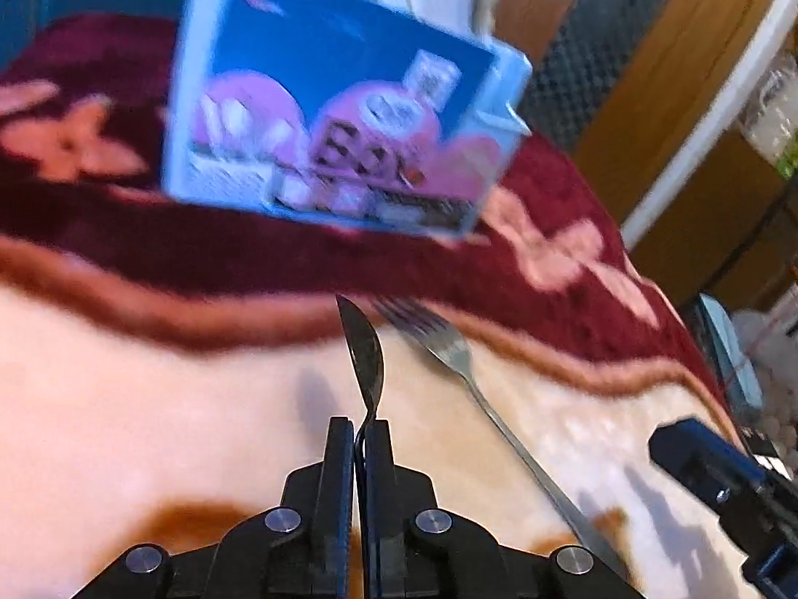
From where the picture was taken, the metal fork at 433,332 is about 8 inches away.
